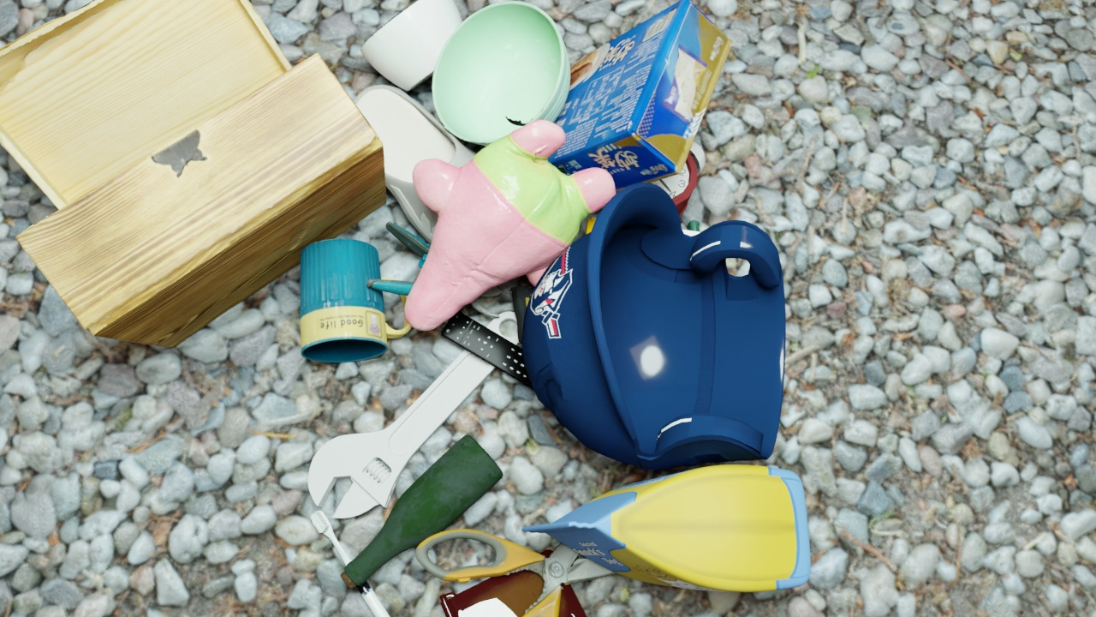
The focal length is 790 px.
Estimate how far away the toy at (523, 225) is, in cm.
74.8
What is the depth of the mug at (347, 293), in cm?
79.7
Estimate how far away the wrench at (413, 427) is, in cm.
79.4
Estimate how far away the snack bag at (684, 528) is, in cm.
68.0
